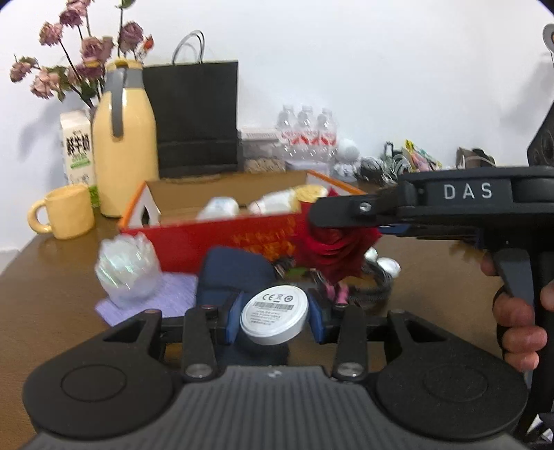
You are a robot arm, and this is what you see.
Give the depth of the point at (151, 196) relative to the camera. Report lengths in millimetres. 422 mm
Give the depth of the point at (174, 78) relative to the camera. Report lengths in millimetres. 498 mm
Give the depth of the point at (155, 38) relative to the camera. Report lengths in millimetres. 507 mm
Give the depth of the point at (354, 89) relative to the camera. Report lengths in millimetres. 737 mm
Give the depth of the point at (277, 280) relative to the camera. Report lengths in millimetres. 252 mm
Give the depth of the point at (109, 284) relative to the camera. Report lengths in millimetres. 178 mm
